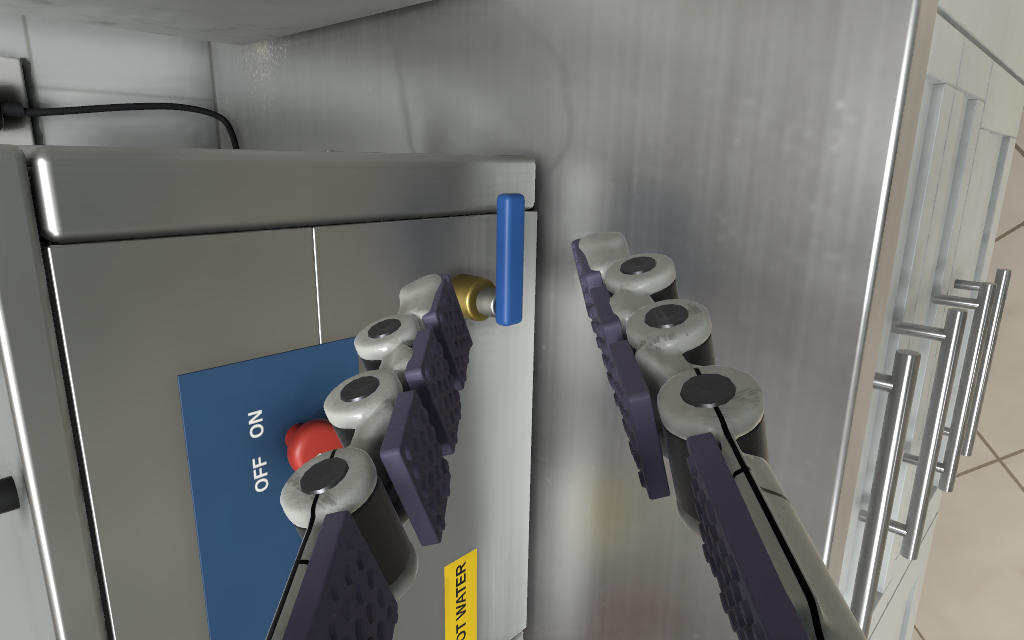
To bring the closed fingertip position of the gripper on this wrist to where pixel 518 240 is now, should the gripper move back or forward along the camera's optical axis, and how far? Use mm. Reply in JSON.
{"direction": "forward", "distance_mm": 139}

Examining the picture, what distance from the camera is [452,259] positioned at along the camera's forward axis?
0.315 m

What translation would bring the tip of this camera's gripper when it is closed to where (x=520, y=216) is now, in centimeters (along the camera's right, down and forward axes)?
(0.2, -4.9, 13.7)

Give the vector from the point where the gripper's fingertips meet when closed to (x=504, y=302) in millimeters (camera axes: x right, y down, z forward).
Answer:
(-6, -10, 143)

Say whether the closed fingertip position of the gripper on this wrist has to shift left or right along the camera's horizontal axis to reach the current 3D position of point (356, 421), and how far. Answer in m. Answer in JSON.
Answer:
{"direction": "left", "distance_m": 0.030}

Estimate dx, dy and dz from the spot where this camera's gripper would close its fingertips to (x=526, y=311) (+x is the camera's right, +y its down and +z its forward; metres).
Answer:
(0.006, -0.007, 0.215)

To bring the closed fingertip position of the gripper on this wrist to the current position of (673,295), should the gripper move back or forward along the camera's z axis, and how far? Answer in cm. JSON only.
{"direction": "back", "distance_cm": 1.8}

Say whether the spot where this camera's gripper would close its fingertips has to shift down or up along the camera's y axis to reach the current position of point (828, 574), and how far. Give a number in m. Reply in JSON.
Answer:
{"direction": "down", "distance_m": 0.027}

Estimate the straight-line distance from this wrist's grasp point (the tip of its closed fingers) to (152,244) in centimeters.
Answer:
14.4

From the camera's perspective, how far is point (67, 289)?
0.653 ft

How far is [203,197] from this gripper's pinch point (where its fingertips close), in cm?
14.2

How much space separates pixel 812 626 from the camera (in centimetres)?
6.1

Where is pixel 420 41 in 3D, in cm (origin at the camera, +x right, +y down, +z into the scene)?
(-6.0, -18.4, 41.3)

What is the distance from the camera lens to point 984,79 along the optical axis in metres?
0.561

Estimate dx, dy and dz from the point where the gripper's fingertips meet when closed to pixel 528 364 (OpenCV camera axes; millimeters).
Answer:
(8, 25, 225)

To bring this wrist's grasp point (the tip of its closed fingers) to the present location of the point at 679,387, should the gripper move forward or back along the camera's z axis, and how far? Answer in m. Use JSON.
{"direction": "back", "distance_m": 0.056}

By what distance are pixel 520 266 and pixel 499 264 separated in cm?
1.0

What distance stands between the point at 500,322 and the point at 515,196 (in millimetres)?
59

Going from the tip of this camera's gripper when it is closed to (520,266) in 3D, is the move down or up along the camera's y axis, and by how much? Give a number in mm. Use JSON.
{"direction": "up", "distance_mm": 27}
